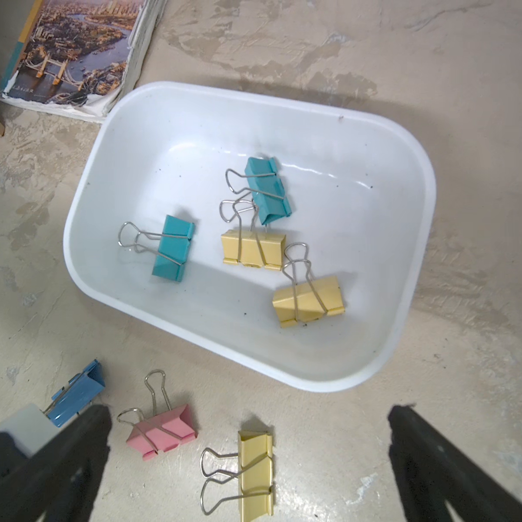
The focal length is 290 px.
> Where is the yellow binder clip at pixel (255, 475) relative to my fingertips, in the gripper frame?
right: 0.1 in, down: 5.7 in and forward: 2.6 in
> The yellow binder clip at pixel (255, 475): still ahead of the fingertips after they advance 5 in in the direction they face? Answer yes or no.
no
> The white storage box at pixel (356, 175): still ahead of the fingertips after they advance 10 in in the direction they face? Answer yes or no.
no
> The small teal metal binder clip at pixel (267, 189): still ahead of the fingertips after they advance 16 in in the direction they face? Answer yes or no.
no
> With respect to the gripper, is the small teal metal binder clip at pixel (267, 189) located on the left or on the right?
right
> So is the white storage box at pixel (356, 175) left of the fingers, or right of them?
right
